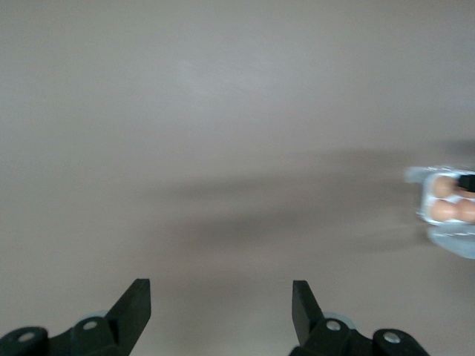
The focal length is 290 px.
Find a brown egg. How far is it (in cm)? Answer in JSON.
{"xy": [442, 185], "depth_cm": 52.6}
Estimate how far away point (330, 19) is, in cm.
49.3
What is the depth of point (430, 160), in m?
0.549
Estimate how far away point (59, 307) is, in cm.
58.6
